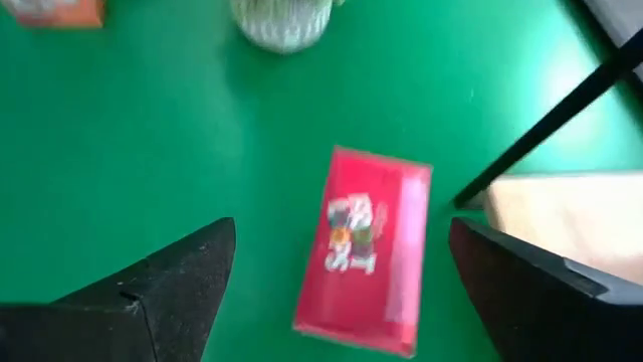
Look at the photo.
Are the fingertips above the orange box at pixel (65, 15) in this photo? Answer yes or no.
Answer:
No.
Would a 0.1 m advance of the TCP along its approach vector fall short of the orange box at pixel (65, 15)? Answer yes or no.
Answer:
yes
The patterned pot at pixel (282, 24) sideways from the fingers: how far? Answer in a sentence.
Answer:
My estimate is 0.042 m left.
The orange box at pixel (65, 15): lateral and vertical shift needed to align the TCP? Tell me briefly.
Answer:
Just 0.243 m left and 0.093 m up.
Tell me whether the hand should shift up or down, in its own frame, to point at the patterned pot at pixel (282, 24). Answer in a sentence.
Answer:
The gripper should go up.
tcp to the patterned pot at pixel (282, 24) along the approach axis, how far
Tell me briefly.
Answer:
0.205 m more.
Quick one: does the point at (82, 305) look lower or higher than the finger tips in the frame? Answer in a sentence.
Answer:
The point at (82, 305) is lower in the frame.
